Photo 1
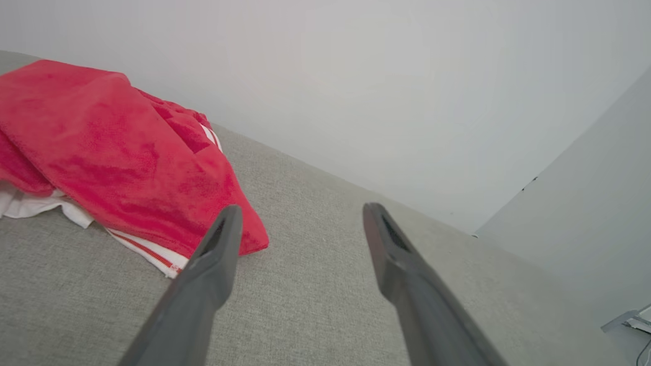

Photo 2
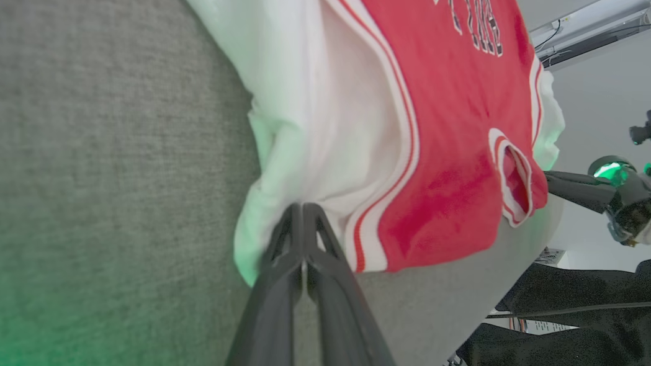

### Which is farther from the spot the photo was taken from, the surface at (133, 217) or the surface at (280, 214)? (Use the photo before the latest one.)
the surface at (280, 214)

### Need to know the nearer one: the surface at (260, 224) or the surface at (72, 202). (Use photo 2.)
the surface at (72, 202)

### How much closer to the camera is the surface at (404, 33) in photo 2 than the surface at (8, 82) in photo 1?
5.8cm

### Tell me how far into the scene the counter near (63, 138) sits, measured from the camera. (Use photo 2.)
6.5cm

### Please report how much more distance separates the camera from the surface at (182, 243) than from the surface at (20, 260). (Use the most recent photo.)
2.2cm

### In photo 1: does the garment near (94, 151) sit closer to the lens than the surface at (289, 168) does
yes

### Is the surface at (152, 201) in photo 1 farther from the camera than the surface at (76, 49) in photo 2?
yes

